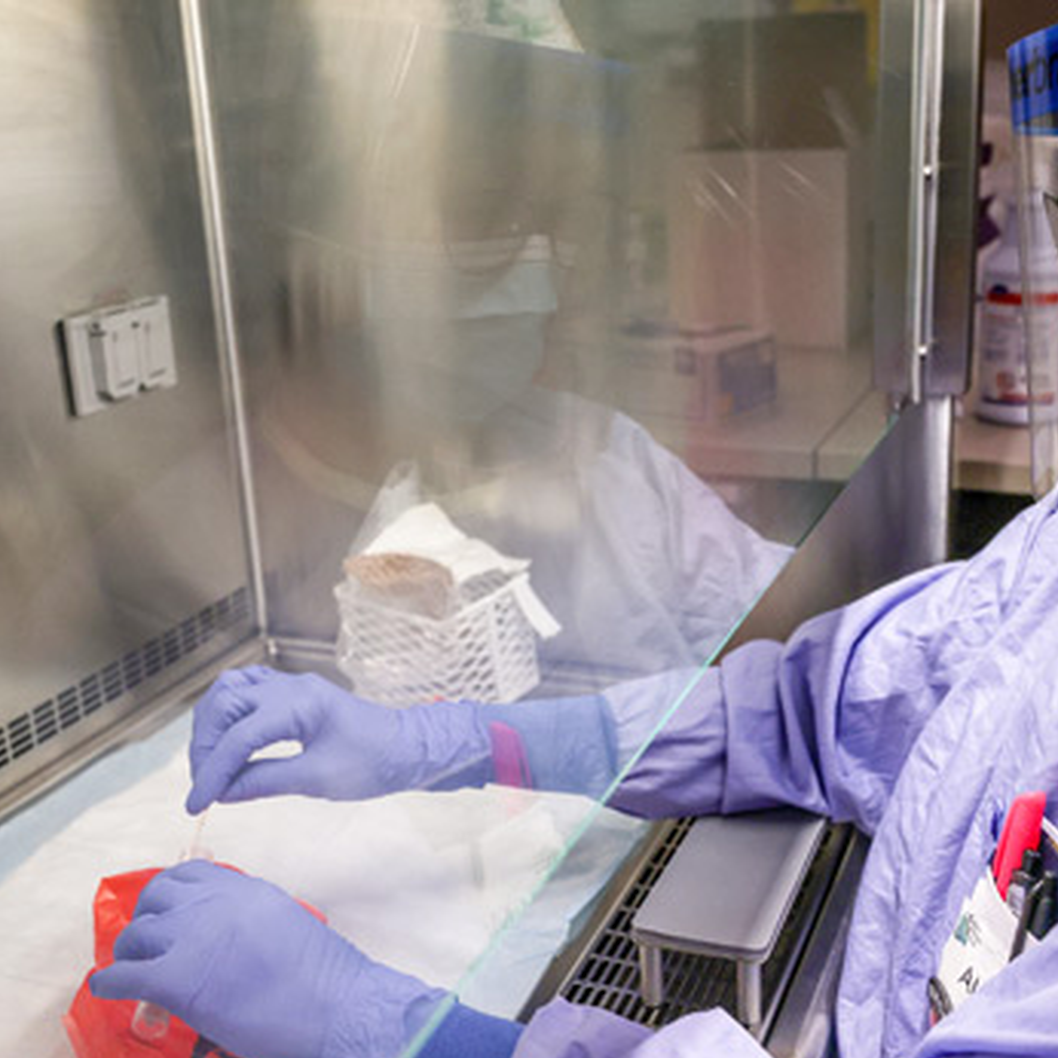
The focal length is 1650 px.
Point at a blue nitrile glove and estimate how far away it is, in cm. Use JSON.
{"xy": [386, 741], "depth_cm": 77.8}
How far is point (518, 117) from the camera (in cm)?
85.1
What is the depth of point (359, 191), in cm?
90.0
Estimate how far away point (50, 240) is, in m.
0.981
